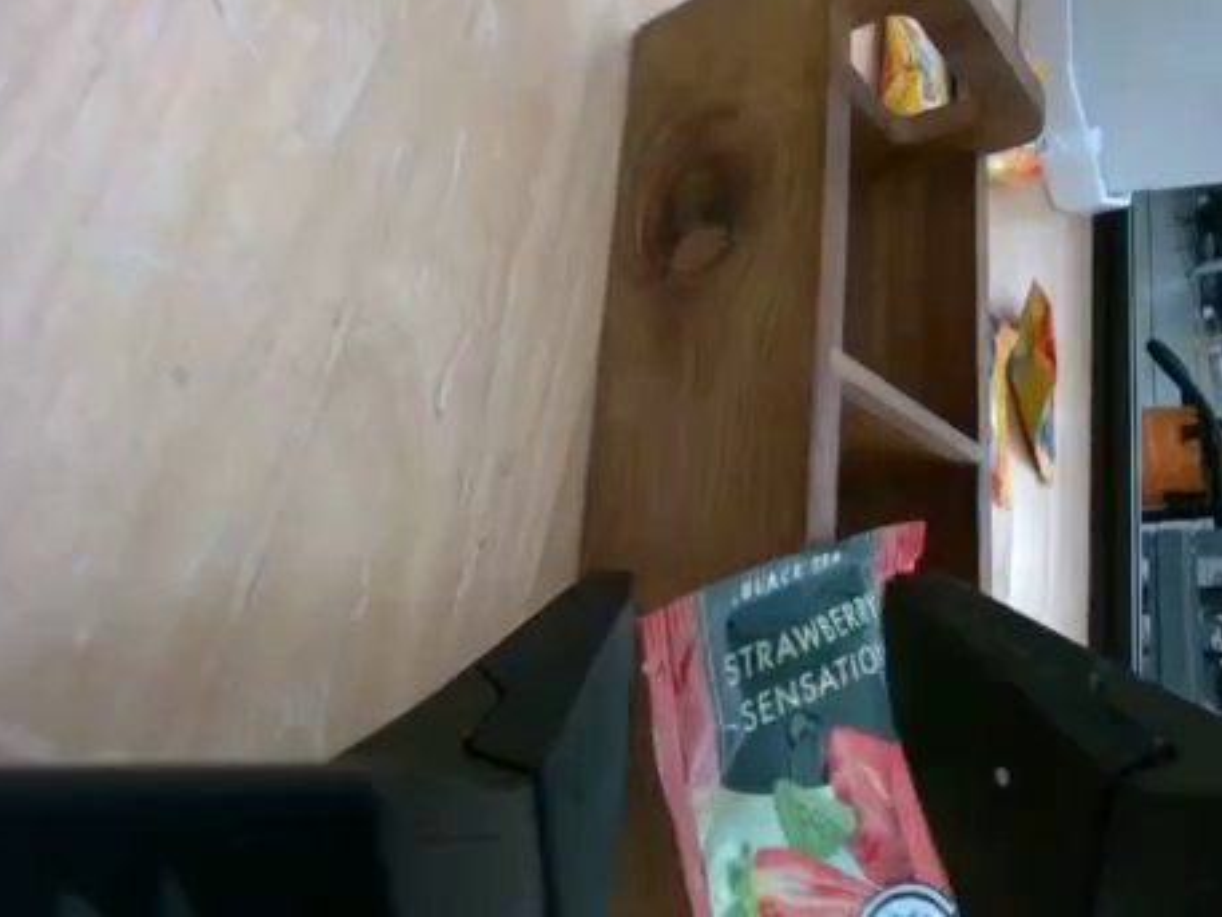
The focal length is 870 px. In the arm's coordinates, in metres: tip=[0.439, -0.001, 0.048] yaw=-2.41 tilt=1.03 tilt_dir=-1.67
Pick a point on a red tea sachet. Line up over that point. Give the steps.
Red tea sachet: at (784, 733)
Going straight down, the gripper lands at: (740, 588)
Gap right in the picture: about 0.010 m
Gap up in the picture: about -0.019 m
Picture right, in the arm's axes = (cos(yaw), sin(yaw)) = (cos(-2.41), sin(-2.41)) = (-0.744, -0.668)
Picture up, in the arm's axes = (-sin(yaw), cos(yaw)) = (0.668, -0.744)
Move = gap right * picture right + gap up * picture up = 0.010 * (-0.744, -0.668) + (-0.019) * (0.668, -0.744) = (-0.020, 0.007) m
Target = tip + move = (0.439, -0.001) + (-0.020, 0.007) = (0.419, 0.006) m
Length of the move = sqrt((-0.020)^2 + 0.007^2) = 0.021 m
Already lined up (within 0.02 m)? 0.021 >= 0.02, so no
